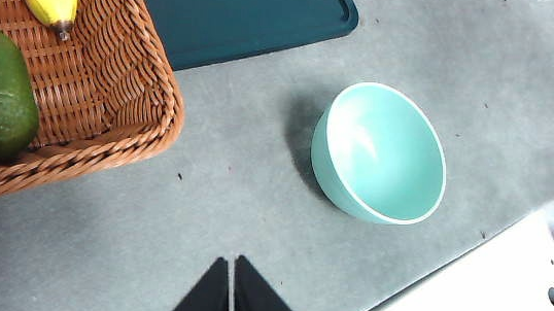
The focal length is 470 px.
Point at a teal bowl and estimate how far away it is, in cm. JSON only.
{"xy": [379, 165], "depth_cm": 43.8}
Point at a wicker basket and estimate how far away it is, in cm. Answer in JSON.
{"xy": [106, 91], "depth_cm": 33.6}
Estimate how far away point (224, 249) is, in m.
0.348
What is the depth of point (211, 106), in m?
0.385
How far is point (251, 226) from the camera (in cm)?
36.5
